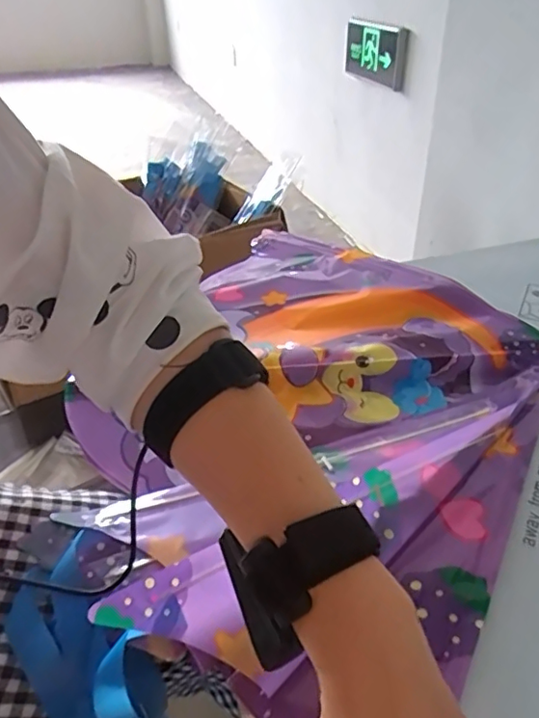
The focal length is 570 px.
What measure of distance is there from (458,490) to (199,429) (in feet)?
0.98

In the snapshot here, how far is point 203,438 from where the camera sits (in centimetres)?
27.1

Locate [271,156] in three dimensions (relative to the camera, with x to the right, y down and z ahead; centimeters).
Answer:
(0.9, -99.3, 278.1)

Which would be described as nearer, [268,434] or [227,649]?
[268,434]

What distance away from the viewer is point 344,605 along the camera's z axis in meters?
0.24

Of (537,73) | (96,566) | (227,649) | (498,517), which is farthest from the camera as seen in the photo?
(537,73)

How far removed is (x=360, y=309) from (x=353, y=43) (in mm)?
1391

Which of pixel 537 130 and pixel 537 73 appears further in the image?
pixel 537 130

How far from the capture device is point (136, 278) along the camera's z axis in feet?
0.91

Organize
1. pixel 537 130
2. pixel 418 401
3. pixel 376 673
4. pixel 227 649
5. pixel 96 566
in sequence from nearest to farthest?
pixel 376 673, pixel 227 649, pixel 96 566, pixel 418 401, pixel 537 130

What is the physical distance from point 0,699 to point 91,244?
296mm

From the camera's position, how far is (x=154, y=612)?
1.102ft

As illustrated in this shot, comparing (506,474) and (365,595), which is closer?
(365,595)

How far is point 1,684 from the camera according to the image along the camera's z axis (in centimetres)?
36.0

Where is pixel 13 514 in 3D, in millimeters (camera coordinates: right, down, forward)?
(-193, 117, 428)

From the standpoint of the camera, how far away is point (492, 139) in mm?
1132

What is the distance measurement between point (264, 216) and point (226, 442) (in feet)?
3.30

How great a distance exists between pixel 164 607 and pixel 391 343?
1.274 feet

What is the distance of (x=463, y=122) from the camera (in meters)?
1.21

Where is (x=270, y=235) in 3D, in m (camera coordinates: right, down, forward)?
(0.002, -0.213, 0.979)

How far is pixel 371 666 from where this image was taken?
230mm

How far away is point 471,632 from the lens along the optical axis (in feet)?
1.24

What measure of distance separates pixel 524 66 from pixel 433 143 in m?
0.44
